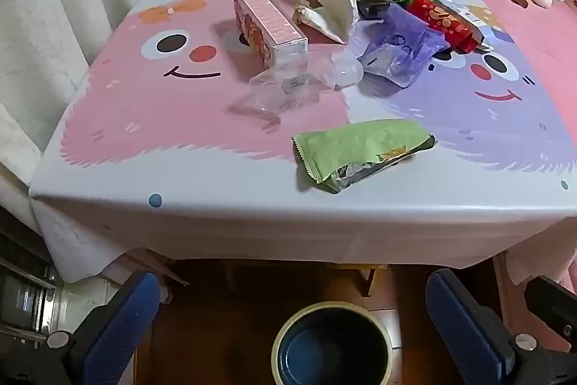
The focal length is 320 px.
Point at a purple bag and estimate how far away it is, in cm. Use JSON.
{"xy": [400, 43], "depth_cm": 32.9}
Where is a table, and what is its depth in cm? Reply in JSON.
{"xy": [316, 210], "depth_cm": 26.1}
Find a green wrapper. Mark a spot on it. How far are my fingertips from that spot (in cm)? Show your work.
Where the fingertips would meet: at (288, 266), depth ≈ 13.1 cm
Green wrapper: at (361, 147), depth ≈ 25.5 cm
Ahead = object depth - fingertip depth = 25.5 - 13.1 = 12.4 cm
Right of the fingertips ≈ 5.9 cm
Down from the fingertips ≈ -6.3 cm
Total distance = √(ahead² + right² + down²) = √(12.4² + 5.9² + (-6.3)²) = 15.1 cm
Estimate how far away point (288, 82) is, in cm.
32.7
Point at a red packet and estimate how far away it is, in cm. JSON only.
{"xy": [441, 22], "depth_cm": 35.8}
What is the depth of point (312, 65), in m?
0.34
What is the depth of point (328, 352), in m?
0.76
